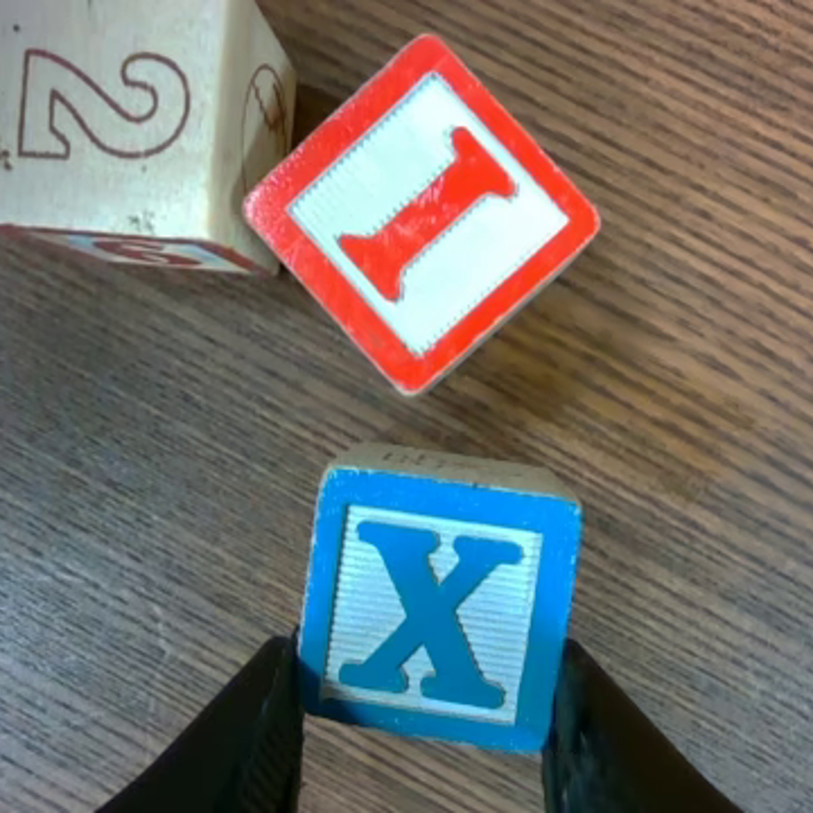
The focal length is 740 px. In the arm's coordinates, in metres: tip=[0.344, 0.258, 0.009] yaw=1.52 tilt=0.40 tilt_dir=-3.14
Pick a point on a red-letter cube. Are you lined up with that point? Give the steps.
Red-letter cube: pixel (418, 211)
Going straight down, the gripper lands at: (423, 673)
Offset right in the image ~ -0.001 m
Offset up in the image ~ 0.057 m
Image right, in the arm's axes = (cos(yaw), sin(yaw)) = (cos(1.52), sin(1.52)) = (0.051, 0.999)
Image up, in the arm's axes = (-sin(yaw), cos(yaw)) = (-0.999, 0.051)
Move = offset right * image right + offset up * image up = -0.001 * (0.051, 0.999) + 0.057 * (-0.999, 0.051) = (-0.057, 0.002) m
Goal = tip + move = (0.344, 0.258) + (-0.057, 0.002) = (0.287, 0.260) m
Length of the move = sqrt((-0.057)**2 + 0.002**2) = 0.057 m
Lined up (within 0.02 m)? 0.057 >= 0.02, so no
